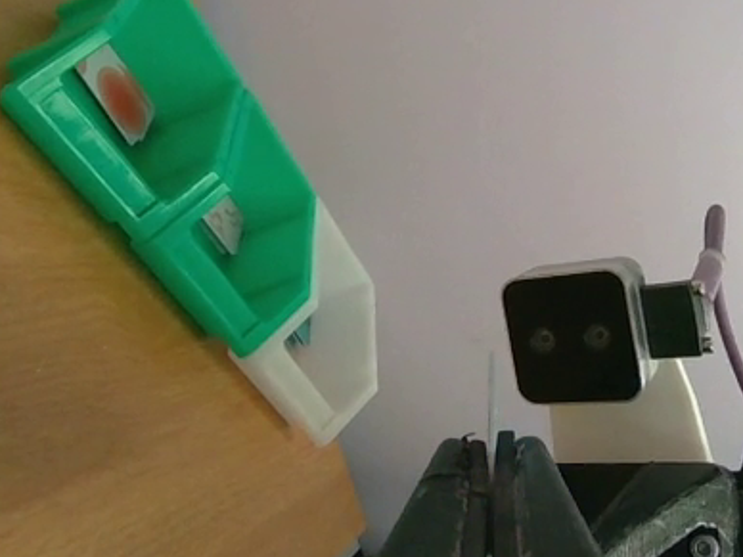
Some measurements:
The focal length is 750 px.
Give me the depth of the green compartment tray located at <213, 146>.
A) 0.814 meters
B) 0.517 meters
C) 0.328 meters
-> B
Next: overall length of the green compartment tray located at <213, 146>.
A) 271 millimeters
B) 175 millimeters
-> A
